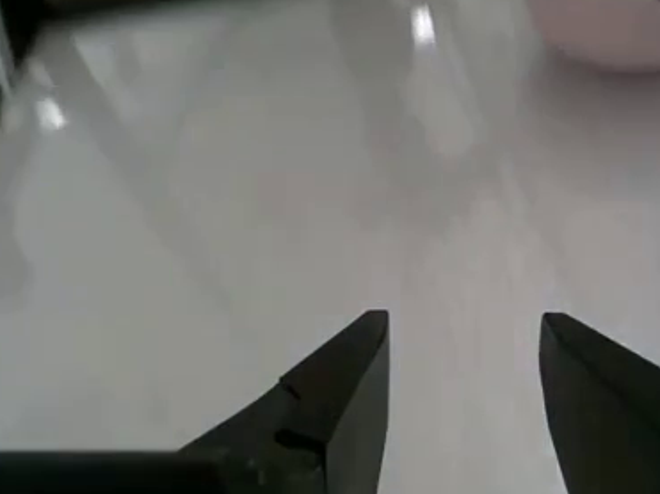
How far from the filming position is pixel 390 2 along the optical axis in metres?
0.629

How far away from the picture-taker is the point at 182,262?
449 mm

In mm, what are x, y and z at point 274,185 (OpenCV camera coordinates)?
(-43, -50, 480)

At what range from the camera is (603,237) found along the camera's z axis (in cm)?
37.7

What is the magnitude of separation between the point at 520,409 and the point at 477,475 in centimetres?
4.5

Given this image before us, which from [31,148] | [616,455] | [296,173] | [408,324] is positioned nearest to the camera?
[616,455]

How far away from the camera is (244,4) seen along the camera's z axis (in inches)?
27.12

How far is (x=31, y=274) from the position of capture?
0.475 meters

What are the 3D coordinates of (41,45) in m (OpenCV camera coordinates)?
(-0.337, -0.239, 0.722)

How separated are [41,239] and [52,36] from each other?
0.352 m

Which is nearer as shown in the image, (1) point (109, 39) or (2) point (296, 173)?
(2) point (296, 173)

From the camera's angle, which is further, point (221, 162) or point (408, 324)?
point (221, 162)

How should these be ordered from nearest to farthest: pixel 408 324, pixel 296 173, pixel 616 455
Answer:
pixel 616 455 < pixel 408 324 < pixel 296 173

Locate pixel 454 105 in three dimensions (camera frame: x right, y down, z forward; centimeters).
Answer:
(11.0, -12.5, 49.6)

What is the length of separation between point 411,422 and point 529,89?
315 mm

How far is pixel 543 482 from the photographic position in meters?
0.294

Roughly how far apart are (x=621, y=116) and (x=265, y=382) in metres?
0.346

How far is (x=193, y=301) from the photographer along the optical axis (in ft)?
1.388

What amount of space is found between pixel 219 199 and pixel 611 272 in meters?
0.305

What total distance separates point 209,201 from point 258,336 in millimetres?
144

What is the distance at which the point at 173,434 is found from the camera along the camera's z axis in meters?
0.362

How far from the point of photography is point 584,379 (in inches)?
3.01

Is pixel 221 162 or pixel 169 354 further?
pixel 221 162
